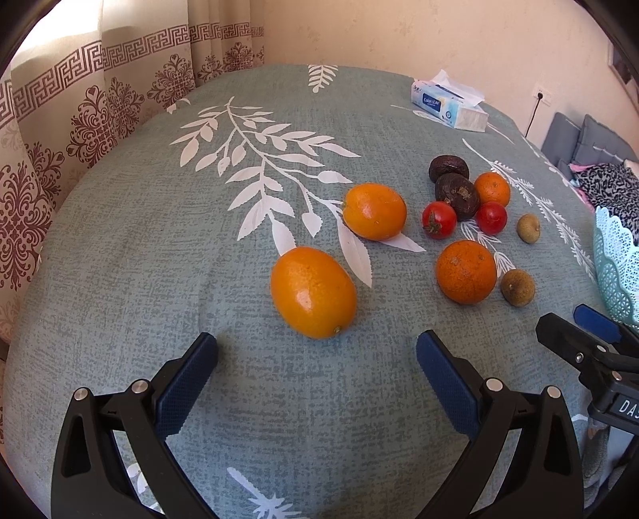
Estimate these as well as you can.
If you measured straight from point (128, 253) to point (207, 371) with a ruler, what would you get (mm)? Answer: 110 mm.
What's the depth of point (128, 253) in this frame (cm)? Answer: 13.7 cm.
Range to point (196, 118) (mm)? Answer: 267 mm.
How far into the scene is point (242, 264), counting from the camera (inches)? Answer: 5.6 in.
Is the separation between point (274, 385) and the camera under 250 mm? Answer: Yes.
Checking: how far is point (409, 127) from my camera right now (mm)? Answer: 279 mm.
